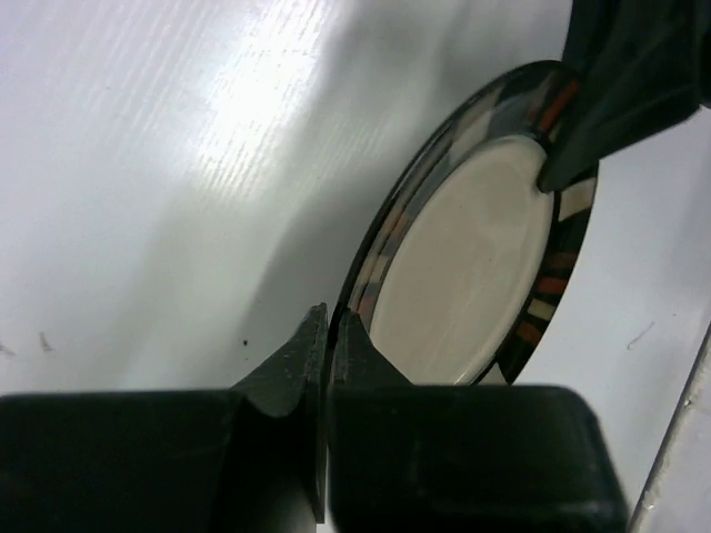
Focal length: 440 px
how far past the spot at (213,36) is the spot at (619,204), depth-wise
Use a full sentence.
Depth-wise, the spot at (619,204) exceeds the spot at (213,36) by 12.0 centimetres.
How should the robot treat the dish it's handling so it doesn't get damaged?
Hold it firmly but gently by the rim and set it down slowly, as it could chip or break.
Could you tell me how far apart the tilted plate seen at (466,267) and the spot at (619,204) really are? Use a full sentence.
Measured point to point, the tilted plate seen at (466,267) and the spot at (619,204) are 19.4 centimetres apart.
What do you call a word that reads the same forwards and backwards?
A palindrome
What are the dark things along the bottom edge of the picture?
The gripper's fingers
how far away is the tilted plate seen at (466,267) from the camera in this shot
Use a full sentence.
From the lens, the tilted plate seen at (466,267) is about 21.3 centimetres away.
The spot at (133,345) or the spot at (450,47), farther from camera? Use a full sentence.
Depth comparison of the spot at (133,345) and the spot at (450,47): the farther is the spot at (450,47).
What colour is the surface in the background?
The surface is white or pale grey.
